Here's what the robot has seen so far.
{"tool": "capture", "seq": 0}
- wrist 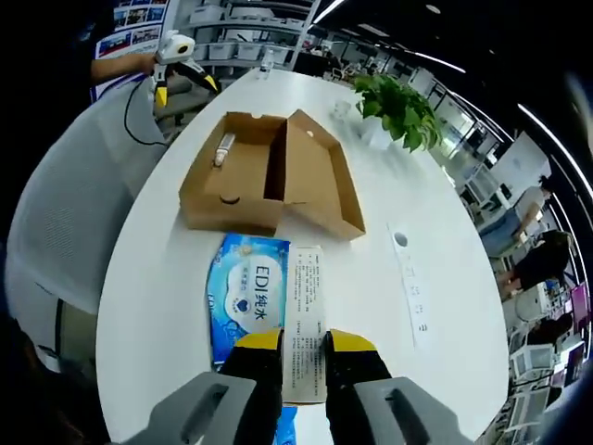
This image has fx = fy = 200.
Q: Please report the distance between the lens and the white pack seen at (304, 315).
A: about 4.7 in
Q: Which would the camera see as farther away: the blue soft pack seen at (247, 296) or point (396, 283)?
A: point (396, 283)
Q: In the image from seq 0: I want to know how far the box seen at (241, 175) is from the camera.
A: about 15.3 in
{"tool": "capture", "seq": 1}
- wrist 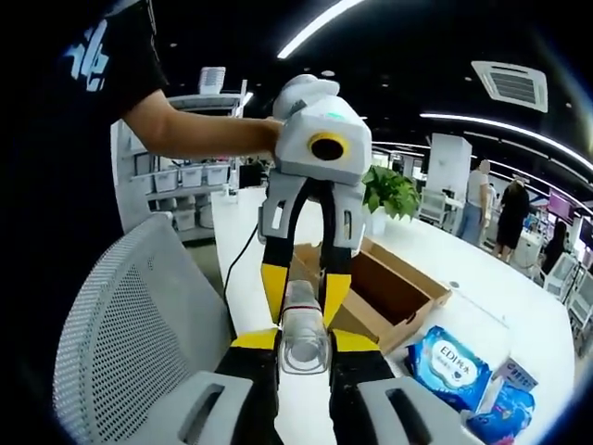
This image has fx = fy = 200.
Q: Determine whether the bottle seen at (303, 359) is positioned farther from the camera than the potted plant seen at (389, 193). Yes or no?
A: no
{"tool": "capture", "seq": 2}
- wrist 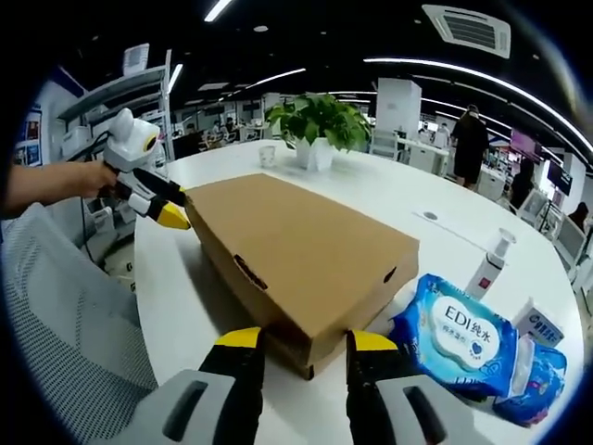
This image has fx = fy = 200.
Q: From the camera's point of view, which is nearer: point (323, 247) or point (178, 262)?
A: point (323, 247)
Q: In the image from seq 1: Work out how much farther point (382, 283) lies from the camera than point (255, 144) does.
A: about 6.5 in
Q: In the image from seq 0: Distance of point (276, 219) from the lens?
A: about 11.5 in
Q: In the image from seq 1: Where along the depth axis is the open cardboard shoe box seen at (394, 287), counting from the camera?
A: about 14.2 in
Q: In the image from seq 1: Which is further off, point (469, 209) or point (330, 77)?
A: point (330, 77)
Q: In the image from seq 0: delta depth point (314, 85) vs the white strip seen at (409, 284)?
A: about 27.1 in
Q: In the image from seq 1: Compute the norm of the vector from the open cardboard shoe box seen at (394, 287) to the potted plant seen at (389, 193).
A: about 19.2 in
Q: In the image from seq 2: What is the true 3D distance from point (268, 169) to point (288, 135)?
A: about 6.1 in
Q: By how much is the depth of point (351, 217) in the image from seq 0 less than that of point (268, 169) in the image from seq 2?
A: 13.2 in
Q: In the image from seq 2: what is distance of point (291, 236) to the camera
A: about 5.9 in
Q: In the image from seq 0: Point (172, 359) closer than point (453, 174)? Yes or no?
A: yes
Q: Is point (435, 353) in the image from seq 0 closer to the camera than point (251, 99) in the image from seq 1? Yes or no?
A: yes
